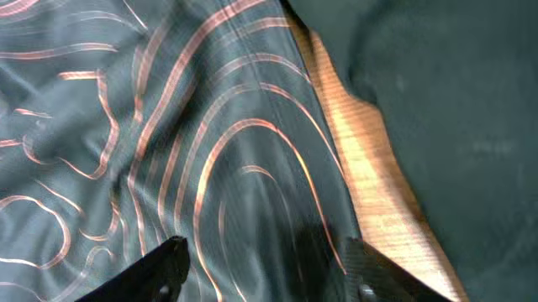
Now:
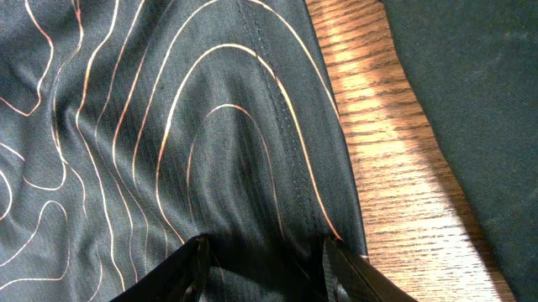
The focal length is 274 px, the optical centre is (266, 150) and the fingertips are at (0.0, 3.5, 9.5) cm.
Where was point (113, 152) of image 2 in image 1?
[158, 206]
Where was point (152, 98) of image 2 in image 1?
[192, 163]
